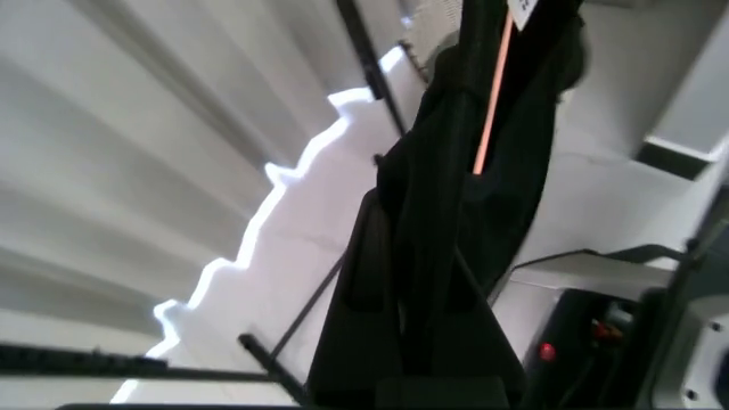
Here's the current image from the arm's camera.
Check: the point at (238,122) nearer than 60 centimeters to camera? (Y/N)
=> N
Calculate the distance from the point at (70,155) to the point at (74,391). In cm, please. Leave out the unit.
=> 67.9
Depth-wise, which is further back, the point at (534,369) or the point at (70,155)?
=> point at (70,155)
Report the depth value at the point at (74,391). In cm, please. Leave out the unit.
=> 100.3
